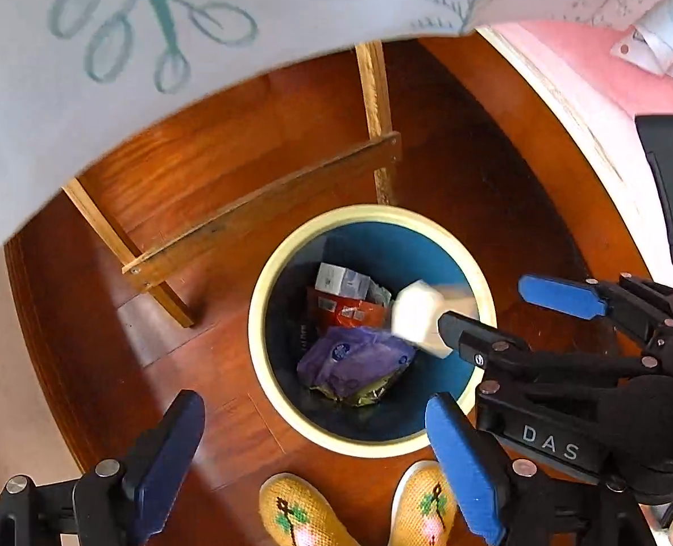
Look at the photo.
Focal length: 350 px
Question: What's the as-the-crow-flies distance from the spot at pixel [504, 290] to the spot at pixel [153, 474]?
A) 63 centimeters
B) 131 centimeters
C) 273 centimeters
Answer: A

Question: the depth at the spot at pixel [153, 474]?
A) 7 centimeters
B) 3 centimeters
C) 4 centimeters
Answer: A

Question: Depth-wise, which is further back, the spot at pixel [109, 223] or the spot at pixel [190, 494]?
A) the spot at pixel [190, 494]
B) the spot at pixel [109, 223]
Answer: A

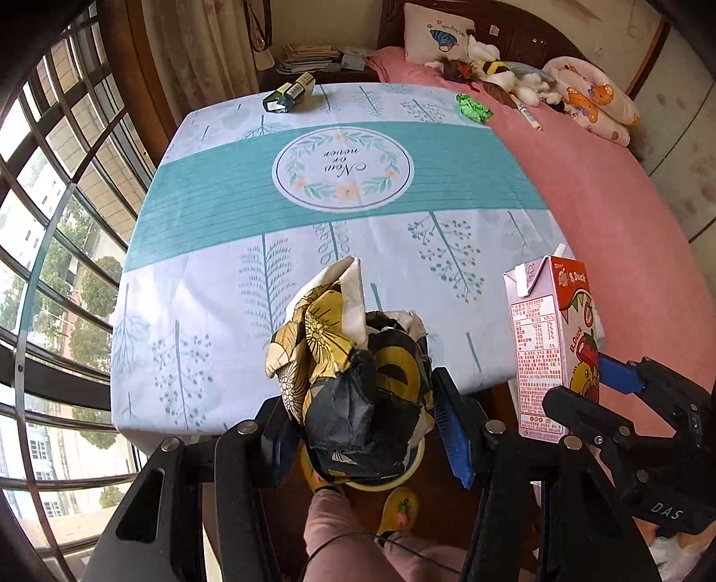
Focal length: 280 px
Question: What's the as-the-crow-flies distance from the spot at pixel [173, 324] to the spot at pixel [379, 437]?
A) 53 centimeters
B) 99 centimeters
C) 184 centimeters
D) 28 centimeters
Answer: D

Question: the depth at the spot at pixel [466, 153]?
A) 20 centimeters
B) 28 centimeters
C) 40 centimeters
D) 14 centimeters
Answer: C

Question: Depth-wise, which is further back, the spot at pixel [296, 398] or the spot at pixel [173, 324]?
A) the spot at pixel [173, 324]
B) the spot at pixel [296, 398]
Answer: A

